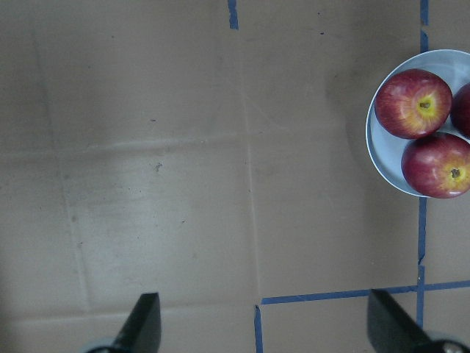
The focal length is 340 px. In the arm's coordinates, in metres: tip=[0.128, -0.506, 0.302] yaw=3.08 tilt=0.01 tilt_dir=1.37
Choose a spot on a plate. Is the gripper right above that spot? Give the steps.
Plate: pixel (449, 64)
Going straight down, the gripper lands at: (246, 192)
Offset right in the picture: about 0.258 m
Offset up in the picture: about 0.157 m
Picture right, in the arm's axes = (cos(yaw), sin(yaw)) = (cos(3.08), sin(3.08)) = (-0.998, 0.062)
Picture up, in the arm's axes = (-sin(yaw), cos(yaw)) = (-0.062, -0.998)
Move = offset right * picture right + offset up * picture up = 0.258 * (-0.998, 0.062) + 0.157 * (-0.062, -0.998) = (-0.267, -0.141) m
Goal = tip + move = (0.128, -0.506) + (-0.267, -0.141) = (-0.139, -0.647) m
Length of the move = sqrt((-0.267)^2 + (-0.141)^2) = 0.302 m
Lined up (within 0.02 m)? 0.302 >= 0.02, so no
